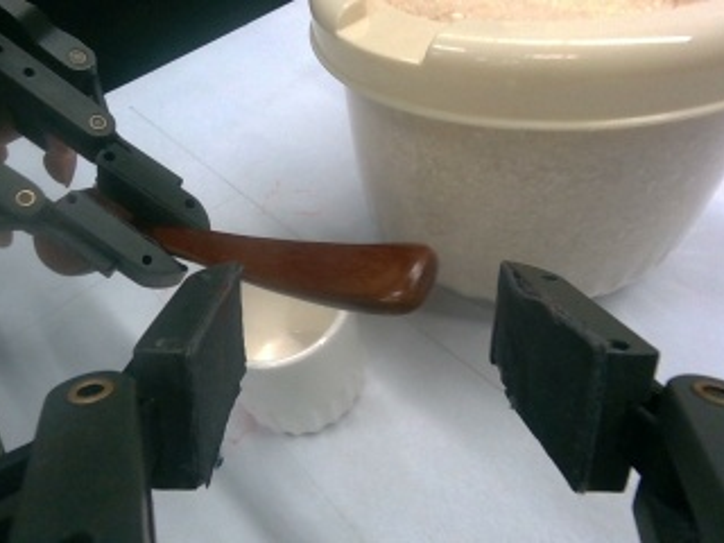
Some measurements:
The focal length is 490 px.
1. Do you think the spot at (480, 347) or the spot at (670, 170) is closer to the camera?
the spot at (670, 170)
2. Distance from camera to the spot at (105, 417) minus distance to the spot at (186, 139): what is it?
-352 mm
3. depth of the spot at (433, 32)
158 mm
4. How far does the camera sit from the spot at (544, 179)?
181 mm
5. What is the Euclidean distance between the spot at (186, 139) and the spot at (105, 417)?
394 mm
